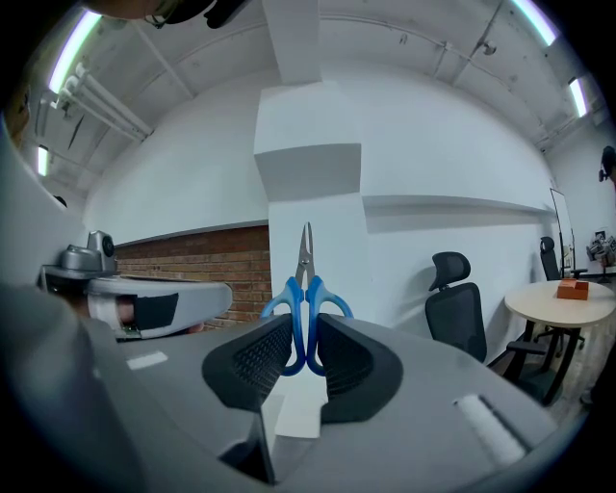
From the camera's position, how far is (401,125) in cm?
65.3

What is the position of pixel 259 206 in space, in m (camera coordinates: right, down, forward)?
(-0.230, -0.179, 0.668)

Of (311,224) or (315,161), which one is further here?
(311,224)

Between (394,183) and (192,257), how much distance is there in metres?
1.274

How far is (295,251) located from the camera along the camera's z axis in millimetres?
585

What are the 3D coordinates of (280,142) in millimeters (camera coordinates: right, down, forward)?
(-100, -378, 475)

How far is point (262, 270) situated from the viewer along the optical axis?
78.2cm

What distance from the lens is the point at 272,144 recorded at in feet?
1.565

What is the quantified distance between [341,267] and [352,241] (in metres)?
0.114

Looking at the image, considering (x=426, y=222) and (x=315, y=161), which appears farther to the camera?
(x=426, y=222)

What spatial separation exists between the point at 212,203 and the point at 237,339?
2.761 ft

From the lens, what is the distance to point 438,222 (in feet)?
2.326

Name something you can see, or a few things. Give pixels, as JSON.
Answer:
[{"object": "blue-handled scissors", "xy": [305, 280]}]

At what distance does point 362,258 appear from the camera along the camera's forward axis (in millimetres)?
555

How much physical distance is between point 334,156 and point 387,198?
345mm

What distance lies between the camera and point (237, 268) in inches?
31.27

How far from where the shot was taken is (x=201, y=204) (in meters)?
0.704

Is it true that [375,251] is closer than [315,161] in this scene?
No
